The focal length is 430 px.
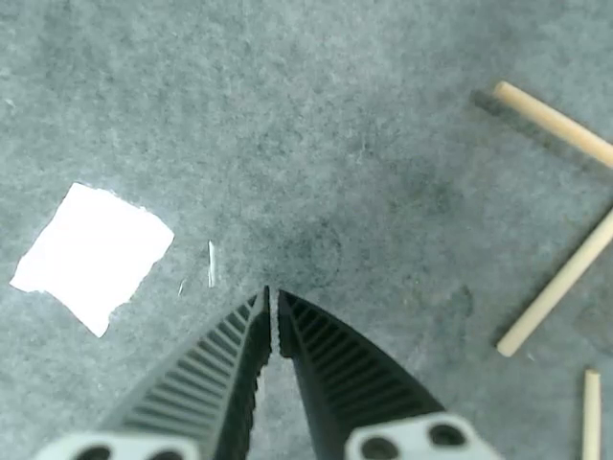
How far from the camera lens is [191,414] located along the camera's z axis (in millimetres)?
81

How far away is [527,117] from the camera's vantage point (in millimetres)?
140

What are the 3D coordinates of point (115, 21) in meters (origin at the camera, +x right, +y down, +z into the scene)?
(-0.054, -0.059, 0.122)

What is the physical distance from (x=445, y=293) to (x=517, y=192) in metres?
0.041

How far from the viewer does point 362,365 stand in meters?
0.094

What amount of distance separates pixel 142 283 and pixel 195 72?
0.067 metres

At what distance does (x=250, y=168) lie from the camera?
0.441 ft

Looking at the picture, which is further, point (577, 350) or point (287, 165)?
point (577, 350)

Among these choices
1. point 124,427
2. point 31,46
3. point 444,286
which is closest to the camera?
point 124,427

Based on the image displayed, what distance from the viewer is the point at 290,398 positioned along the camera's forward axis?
0.501 feet

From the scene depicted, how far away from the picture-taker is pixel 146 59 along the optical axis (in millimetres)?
125

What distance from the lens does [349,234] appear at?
142 millimetres

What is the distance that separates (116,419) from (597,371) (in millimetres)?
168

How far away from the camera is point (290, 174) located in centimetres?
13.6

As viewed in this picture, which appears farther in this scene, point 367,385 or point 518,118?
point 518,118

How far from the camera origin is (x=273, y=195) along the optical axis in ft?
0.450

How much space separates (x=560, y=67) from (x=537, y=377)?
0.109 metres

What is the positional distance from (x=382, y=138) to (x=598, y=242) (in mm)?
85

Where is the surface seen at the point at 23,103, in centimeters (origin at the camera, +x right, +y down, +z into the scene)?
(-8.1, -3.7, 12.5)

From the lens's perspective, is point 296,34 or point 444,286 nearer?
point 296,34

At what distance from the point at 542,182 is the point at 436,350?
2.67 inches

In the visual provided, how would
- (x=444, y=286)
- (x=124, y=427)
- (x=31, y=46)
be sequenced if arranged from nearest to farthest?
(x=124, y=427), (x=31, y=46), (x=444, y=286)

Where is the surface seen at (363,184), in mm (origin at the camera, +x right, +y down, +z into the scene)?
(19, -15, 139)
